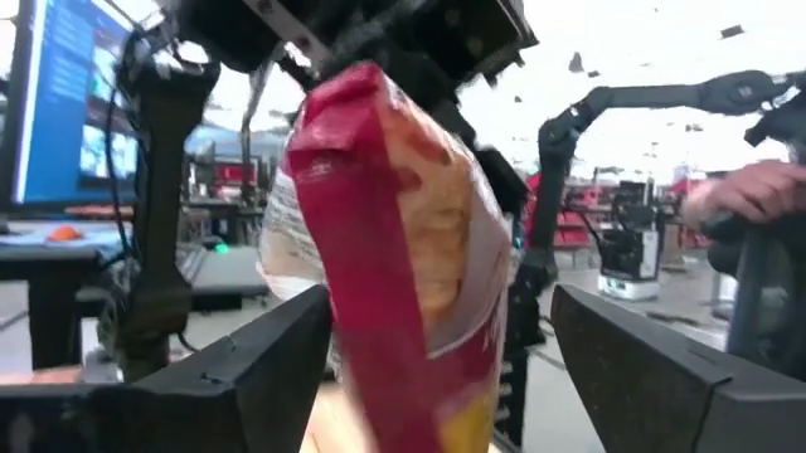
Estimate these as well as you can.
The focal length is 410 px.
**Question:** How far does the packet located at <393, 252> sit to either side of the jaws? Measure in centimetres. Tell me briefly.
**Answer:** To be in line with the packet located at <393, 252>, the fingertips should slide 1.3cm left.

